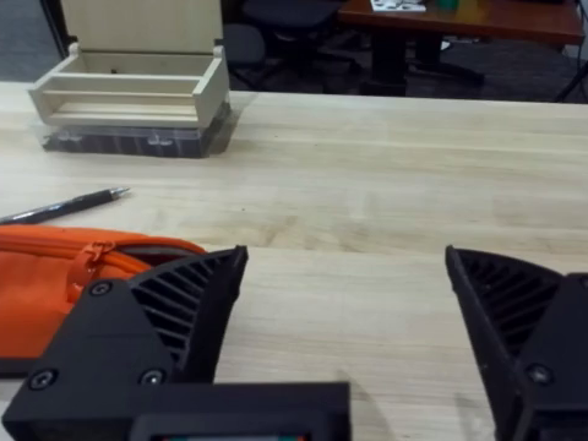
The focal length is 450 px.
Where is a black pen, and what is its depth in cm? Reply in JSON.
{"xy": [98, 197], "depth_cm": 44.3}
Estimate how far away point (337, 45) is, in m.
3.105
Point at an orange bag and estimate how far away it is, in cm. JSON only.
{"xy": [22, 268], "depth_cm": 27.5}
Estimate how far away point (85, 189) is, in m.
0.465
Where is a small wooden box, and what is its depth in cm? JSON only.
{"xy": [139, 77], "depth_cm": 49.1}
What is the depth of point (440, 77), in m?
2.769
